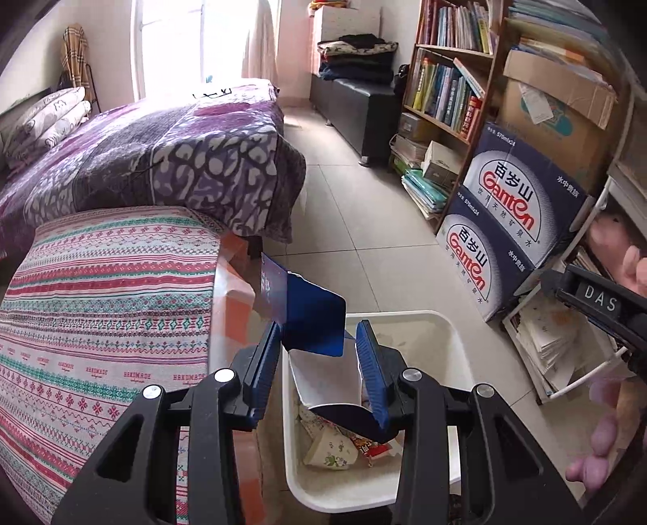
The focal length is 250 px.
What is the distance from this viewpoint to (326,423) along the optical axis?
1.260ft

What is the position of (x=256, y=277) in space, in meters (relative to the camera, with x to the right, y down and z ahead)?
(-0.163, 0.026, 0.641)

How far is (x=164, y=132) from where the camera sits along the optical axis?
1.558 ft

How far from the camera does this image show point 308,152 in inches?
48.02

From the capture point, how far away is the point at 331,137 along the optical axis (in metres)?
1.406

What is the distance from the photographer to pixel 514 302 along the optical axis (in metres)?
0.531

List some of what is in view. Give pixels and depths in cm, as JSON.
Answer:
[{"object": "flowered paper cup", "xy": [330, 450], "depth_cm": 34.4}, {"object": "bookshelf", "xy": [449, 89], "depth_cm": 63.9}, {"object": "purple-blanketed bed", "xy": [162, 162], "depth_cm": 41.1}, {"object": "white bin", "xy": [445, 335], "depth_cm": 29.3}, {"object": "blue carton", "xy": [313, 319], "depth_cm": 11.2}]

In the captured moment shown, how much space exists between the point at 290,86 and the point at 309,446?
2.537 metres

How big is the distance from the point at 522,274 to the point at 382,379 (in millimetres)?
614

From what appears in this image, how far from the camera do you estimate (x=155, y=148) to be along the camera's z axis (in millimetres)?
409

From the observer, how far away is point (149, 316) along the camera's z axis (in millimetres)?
253

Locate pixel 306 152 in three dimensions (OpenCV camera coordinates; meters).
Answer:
(-0.063, -0.607, 1.218)

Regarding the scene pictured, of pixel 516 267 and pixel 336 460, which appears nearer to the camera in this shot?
pixel 336 460

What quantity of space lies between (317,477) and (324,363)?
1.254 ft

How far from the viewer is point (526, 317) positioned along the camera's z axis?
493 mm

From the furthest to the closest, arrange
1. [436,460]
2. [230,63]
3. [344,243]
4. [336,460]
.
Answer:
1. [230,63]
2. [344,243]
3. [336,460]
4. [436,460]

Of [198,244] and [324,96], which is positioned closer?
[198,244]

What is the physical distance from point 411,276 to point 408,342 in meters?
0.390
